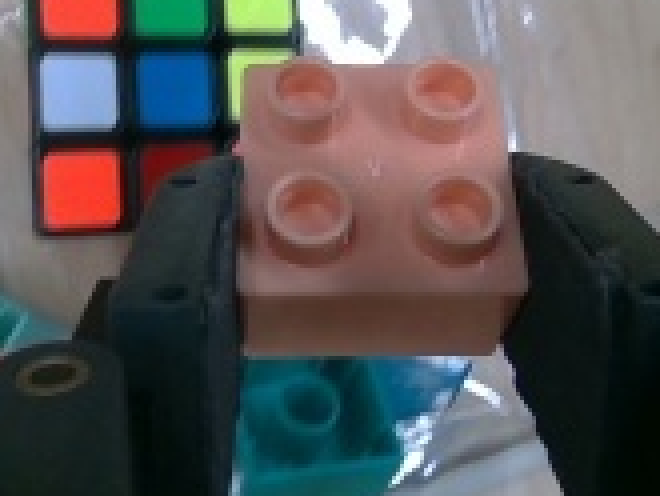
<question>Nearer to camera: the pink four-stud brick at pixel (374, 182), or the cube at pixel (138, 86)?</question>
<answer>The pink four-stud brick.</answer>
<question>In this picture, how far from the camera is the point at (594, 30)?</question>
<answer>27.2 centimeters.</answer>
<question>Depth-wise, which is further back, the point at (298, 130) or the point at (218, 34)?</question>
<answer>The point at (218, 34).</answer>
